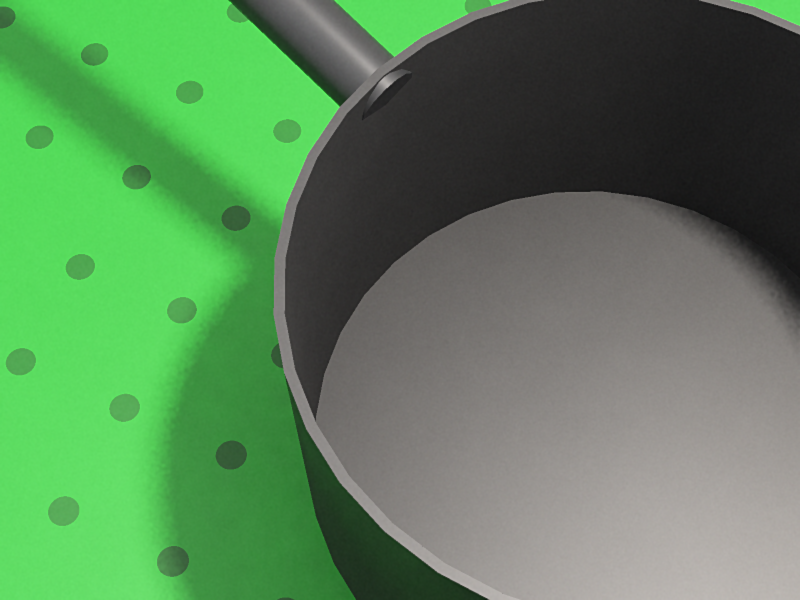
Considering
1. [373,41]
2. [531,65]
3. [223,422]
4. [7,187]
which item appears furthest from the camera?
[7,187]

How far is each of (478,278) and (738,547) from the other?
12.7 centimetres

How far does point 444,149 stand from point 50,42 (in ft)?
0.58

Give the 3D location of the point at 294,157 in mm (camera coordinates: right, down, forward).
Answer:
(-38, -52, 614)

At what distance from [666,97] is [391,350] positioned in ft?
0.41

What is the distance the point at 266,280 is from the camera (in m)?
0.59

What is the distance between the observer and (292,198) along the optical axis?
473 millimetres

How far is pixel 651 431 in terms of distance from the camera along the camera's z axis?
0.56 meters

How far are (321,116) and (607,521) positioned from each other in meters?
0.19

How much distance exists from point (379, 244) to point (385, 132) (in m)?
0.06

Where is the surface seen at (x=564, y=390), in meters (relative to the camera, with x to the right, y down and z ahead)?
(0.055, 0.030, 0.567)

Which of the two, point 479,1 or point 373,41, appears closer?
point 373,41

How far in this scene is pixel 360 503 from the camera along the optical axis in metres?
0.43

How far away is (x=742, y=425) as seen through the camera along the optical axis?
1.840ft

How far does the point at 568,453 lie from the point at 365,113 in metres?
0.14

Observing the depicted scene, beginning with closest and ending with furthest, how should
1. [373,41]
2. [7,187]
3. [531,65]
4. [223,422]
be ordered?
1. [373,41]
2. [531,65]
3. [223,422]
4. [7,187]

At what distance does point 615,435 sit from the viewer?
1.835ft

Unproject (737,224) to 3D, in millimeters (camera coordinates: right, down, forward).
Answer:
(118, -26, 591)

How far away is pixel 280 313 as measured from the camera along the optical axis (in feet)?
1.50

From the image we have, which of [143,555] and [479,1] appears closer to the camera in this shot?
[143,555]

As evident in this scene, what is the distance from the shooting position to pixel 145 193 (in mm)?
607

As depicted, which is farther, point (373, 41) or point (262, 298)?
point (262, 298)

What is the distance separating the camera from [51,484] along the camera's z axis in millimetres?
557
